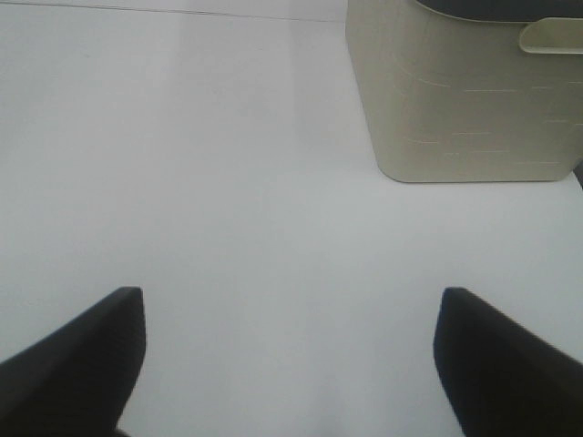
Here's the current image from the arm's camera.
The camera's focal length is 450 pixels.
camera-to-surface at (40,335) distance: 35.8 cm
line length the surface at (41,369) to the surface at (47,320): 33.2 cm
the surface at (94,59) / the surface at (40,335) distance: 37.3 cm
z offset the surface at (311,123) from the surface at (41,369): 46.1 cm
the surface at (381,423) distance from viewpoint: 33.8 cm
